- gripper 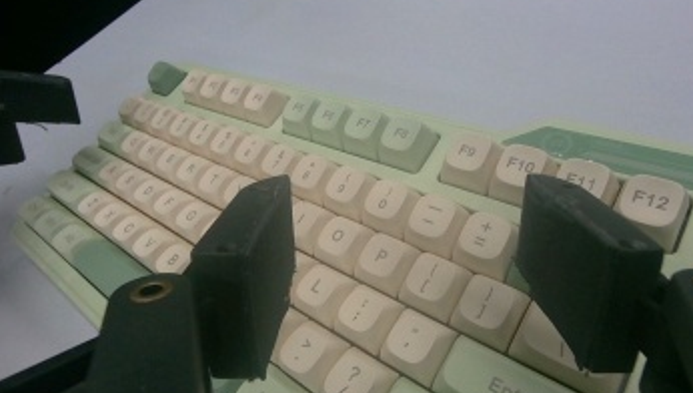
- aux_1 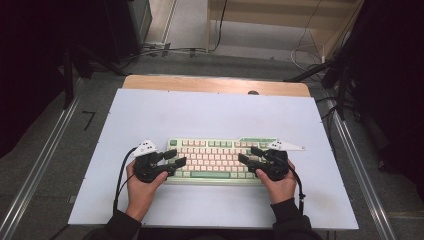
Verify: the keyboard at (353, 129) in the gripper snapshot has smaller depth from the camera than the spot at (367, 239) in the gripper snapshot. No.
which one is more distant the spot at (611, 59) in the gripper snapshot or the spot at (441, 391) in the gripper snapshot The spot at (611, 59) in the gripper snapshot.
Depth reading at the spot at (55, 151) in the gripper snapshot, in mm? ~336 millimeters.
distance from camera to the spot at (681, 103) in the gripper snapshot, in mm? ~175 millimeters.
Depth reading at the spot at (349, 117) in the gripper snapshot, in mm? ~185 millimeters.
